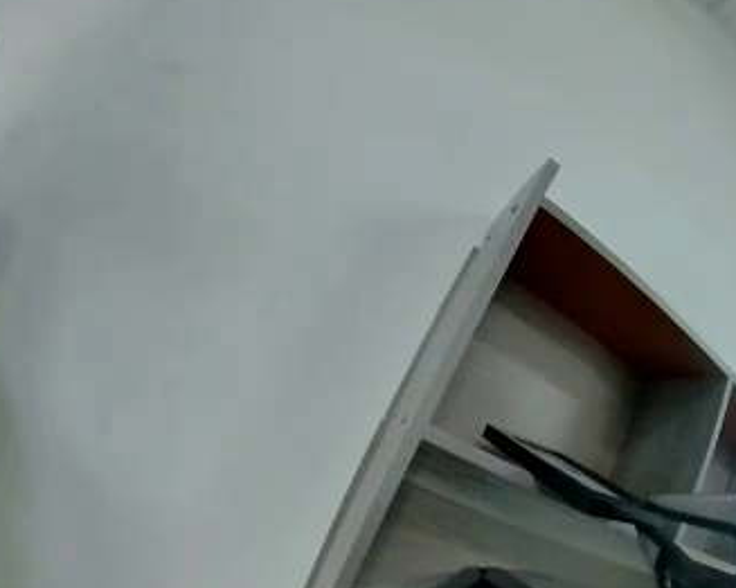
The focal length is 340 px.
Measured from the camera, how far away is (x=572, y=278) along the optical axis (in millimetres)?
312

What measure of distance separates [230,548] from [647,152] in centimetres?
84.3

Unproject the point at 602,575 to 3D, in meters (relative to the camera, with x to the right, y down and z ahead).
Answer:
(0.304, 0.375, 0.278)

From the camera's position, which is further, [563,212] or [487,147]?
[487,147]

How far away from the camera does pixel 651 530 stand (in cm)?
14.5

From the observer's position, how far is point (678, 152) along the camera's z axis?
1.623 feet

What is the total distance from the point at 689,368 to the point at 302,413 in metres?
0.45

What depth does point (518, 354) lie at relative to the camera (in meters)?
0.36

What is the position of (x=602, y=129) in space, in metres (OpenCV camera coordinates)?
(0.355, -0.299, 0.480)

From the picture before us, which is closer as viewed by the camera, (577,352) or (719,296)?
(577,352)

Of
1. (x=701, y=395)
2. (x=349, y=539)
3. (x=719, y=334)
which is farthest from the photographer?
(x=719, y=334)

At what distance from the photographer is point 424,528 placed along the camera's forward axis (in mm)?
304

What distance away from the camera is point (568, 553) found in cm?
29.0

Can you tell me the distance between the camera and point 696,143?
51.3 cm

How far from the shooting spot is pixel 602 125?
19.02 inches

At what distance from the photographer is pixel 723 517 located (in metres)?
0.11

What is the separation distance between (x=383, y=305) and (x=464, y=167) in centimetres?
20.9

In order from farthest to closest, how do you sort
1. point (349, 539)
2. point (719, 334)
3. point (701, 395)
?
point (719, 334) > point (701, 395) > point (349, 539)

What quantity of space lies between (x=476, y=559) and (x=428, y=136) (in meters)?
0.53

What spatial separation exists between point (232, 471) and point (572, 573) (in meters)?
0.44

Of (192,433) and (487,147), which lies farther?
(487,147)

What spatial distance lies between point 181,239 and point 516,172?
41.0 cm

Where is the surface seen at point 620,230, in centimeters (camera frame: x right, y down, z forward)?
(35.7, -11.7, 42.6)
